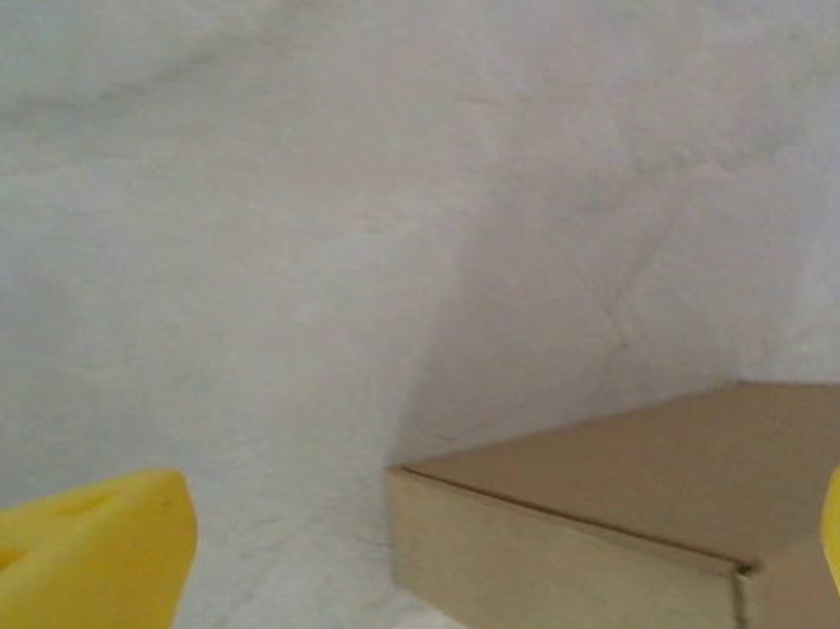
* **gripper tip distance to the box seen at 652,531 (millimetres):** 64
